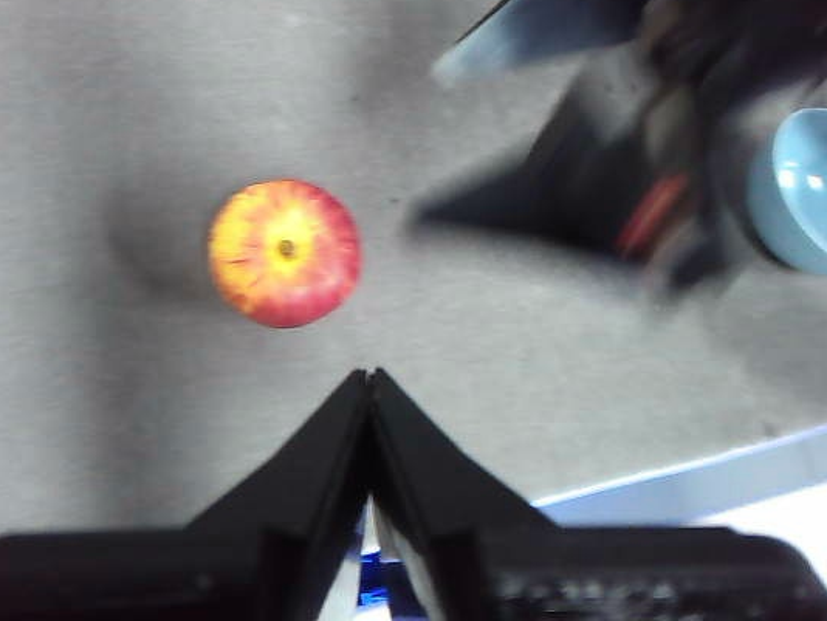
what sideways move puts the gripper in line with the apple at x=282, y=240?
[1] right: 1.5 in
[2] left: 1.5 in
[2] left: 1.5 in
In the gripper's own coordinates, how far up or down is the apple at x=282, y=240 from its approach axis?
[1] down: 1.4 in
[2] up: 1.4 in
[1] down: 1.4 in
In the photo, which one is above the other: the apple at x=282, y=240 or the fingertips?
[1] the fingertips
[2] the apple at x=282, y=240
[2] the apple at x=282, y=240
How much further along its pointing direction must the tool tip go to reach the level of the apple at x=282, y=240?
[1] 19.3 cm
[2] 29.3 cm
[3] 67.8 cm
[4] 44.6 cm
[1] 19.3 cm
